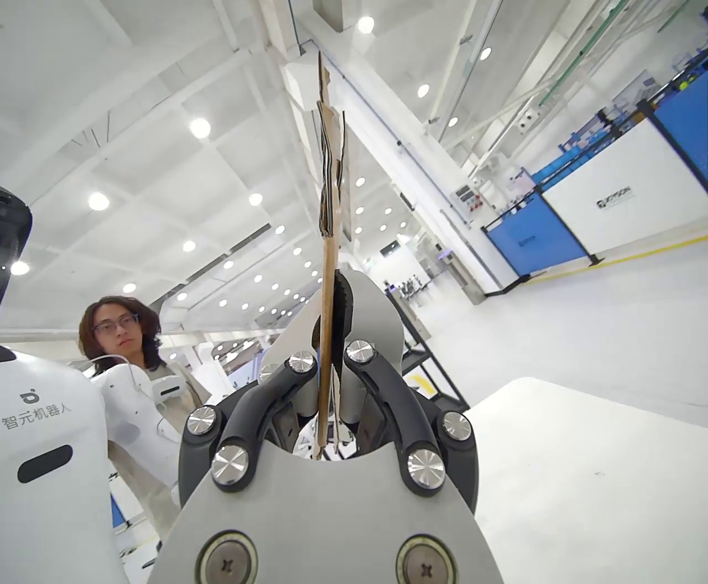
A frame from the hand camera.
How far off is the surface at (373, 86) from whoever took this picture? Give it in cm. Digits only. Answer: 328.3
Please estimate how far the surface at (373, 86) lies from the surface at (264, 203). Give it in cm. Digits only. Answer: 257.2
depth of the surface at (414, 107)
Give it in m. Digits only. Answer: 4.611
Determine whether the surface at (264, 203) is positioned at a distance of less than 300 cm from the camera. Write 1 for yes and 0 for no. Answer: 0
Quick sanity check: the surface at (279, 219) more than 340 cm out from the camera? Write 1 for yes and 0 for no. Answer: 1
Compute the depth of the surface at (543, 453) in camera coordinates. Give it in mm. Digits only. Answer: 423
